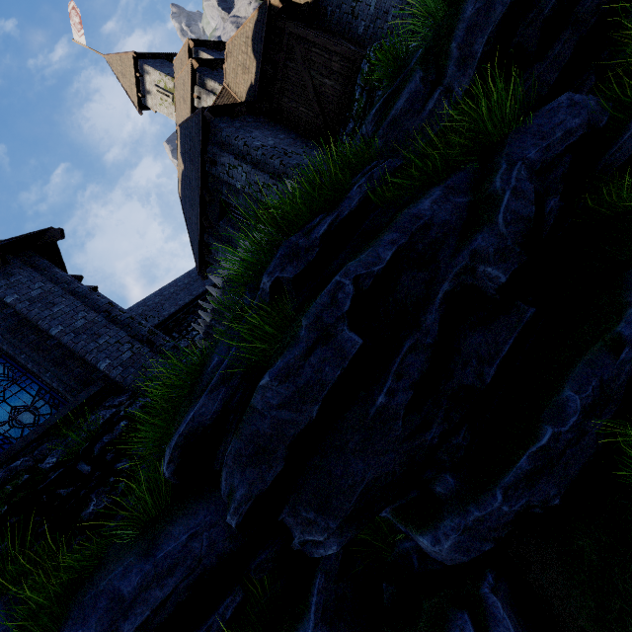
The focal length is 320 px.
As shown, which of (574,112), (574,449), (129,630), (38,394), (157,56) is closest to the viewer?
(574,449)

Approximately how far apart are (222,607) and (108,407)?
4676mm

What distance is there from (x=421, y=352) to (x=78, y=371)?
298 inches

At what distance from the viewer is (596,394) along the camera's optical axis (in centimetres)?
305

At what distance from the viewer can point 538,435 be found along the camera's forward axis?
3014 millimetres

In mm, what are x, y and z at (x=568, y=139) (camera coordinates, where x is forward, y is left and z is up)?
(3666, -2927, 2045)

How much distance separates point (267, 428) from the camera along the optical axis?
10.3 ft

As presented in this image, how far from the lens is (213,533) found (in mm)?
3627

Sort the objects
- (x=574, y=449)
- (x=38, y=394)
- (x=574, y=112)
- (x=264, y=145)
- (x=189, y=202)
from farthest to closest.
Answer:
(x=189, y=202), (x=264, y=145), (x=38, y=394), (x=574, y=112), (x=574, y=449)

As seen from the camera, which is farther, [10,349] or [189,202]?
[189,202]

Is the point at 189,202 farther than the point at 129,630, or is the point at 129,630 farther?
the point at 189,202

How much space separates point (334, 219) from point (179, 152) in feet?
43.5

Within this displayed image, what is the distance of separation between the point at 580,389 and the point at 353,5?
15.6m

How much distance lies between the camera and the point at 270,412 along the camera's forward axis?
3.08 m

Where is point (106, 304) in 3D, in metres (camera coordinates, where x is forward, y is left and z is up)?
(8.46, 5.62, 0.30)

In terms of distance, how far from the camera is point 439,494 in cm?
327

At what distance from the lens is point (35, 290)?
312 inches

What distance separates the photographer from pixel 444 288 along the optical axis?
3.25 metres

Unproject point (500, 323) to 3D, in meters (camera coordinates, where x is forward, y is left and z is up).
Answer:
(3.54, -2.06, -0.08)

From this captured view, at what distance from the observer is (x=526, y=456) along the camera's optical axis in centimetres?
299

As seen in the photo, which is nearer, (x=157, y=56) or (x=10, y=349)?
(x=10, y=349)

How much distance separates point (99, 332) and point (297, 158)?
8.25 meters

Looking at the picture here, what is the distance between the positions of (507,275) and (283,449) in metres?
2.80
